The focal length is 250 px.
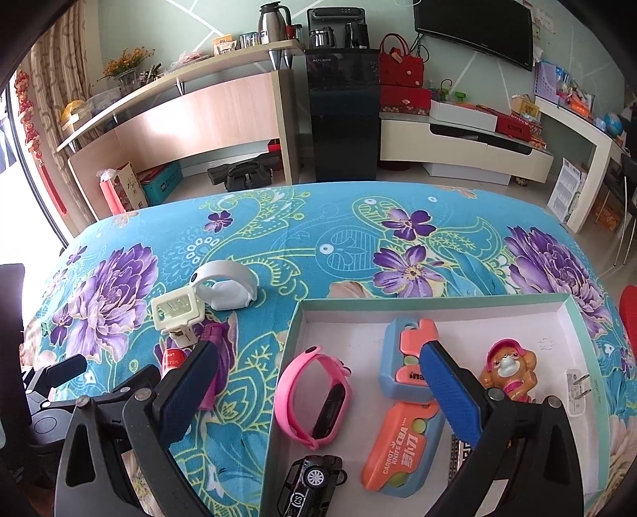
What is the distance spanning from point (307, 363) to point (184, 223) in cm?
29.4

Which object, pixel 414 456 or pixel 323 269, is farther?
pixel 323 269

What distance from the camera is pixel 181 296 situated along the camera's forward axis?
20.3cm

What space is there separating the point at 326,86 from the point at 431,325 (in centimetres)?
109.8

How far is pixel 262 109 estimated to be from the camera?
1.059 m

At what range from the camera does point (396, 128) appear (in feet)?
3.277

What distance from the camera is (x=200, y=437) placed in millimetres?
142

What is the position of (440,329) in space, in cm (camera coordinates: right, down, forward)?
(10.5, 4.8, 18.5)

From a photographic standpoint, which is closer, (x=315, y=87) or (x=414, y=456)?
(x=414, y=456)

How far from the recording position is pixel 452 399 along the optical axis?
0.238 ft

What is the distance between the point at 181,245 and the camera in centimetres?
28.7

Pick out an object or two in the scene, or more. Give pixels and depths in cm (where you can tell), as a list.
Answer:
- pink wristband (313,397): 16.2 cm
- pup figurine (508,370): 12.0 cm
- black toy car (309,482): 9.7 cm
- small white plug (578,387)
- table (359,223): 28.3 cm
- shallow box (517,299): 16.7 cm

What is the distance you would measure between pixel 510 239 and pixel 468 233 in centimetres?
6.9

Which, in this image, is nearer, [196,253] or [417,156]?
[196,253]

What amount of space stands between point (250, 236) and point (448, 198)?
0.278 meters

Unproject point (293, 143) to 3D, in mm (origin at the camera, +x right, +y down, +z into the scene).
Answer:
(-110, -593, 996)

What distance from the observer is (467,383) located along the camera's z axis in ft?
0.231

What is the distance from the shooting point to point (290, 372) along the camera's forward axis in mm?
139
